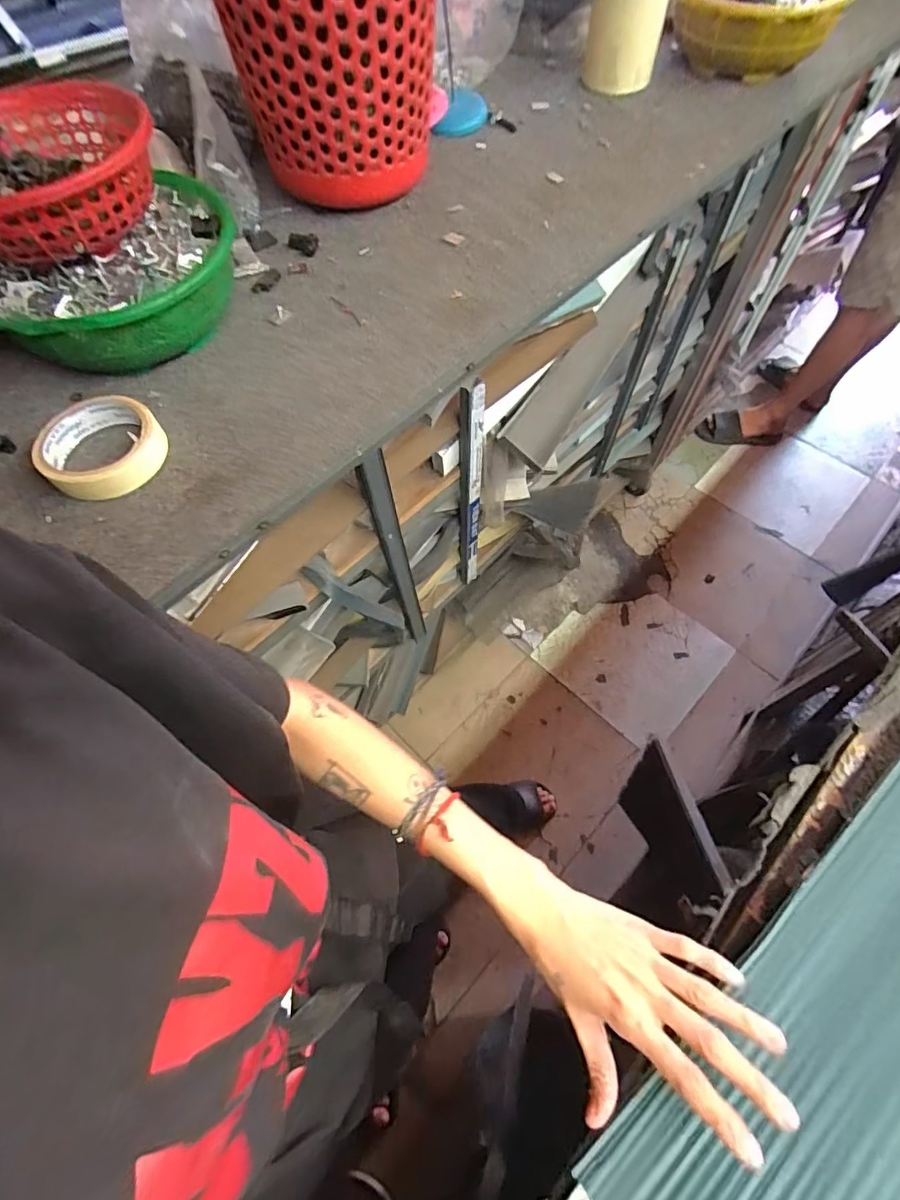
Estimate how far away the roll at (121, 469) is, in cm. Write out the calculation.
Opposite edges: (30, 448), (169, 448)
Real size ~ 11.4 cm
Size in the image = 169 - 30 = 139 px
Focal length ~ 520 px
Distance = focal length * real size / size in the image = 520 * 11.4 / 139 = 42.6 cm
